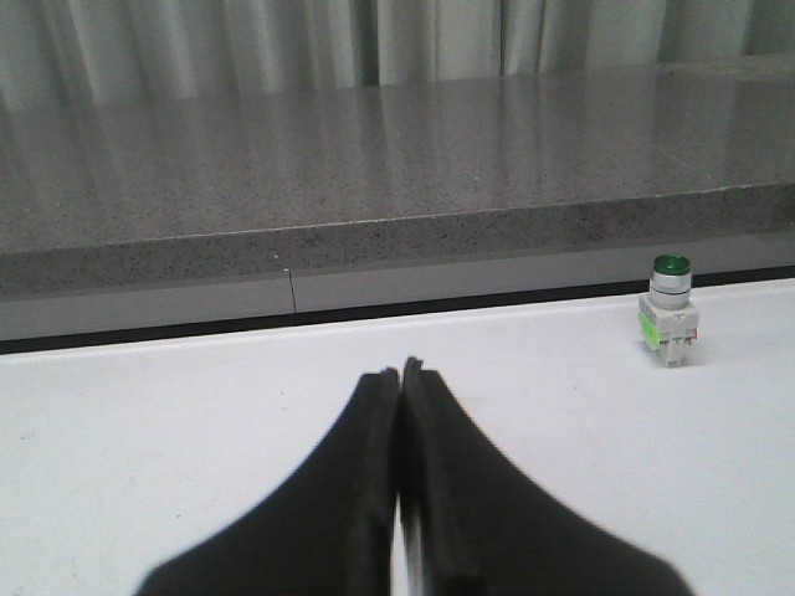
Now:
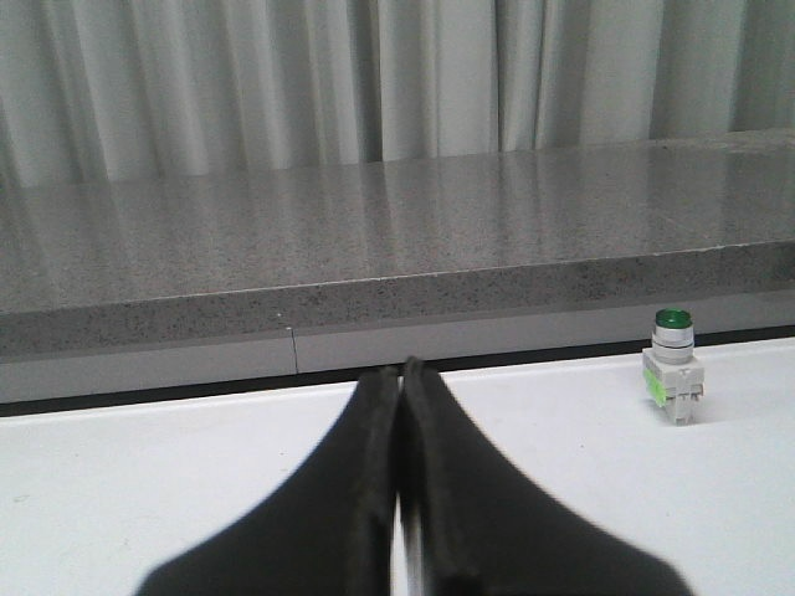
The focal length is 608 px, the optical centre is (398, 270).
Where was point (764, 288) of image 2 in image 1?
[765, 230]
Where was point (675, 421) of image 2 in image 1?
[667, 363]
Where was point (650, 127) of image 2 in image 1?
[659, 47]
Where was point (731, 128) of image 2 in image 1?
[742, 51]
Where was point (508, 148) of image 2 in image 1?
[510, 71]
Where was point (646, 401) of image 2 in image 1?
[639, 343]
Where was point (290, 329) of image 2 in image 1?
[287, 270]
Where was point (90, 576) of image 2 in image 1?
[99, 515]
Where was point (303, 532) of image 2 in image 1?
on the gripper
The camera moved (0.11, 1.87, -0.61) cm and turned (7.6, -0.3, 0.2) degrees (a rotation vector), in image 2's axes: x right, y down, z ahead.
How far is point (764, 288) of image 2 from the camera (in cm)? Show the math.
Same point in image 1: (765, 230)
Lens distortion: small
With the camera's turn undone = (765, 230) rotated by (-7.6, 0.3, -0.2) degrees = (769, 309)
Disparity in y = 309 - 288 = 21 px
Pixels from centre = 309 - 270 = 39 px
Depth = (focal length * move down - pixels from centre * move ahead) / disparity = (608 * 1.87 - 39 * (-0.61)) / 21 = (1136.96 - (-23.79)) / 21 = 1160.75 / 21 = 55.3 cm
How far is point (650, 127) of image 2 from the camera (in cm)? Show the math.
Same point in image 1: (659, 47)
Lens distortion: small
With the camera's turn undone = (659, 47) rotated by (-7.6, 0.3, -0.2) degrees = (652, 133)
Disparity in y = 133 - 127 = 6 px, too small to triangulate
Estimated depth ≈ 117.7 cm
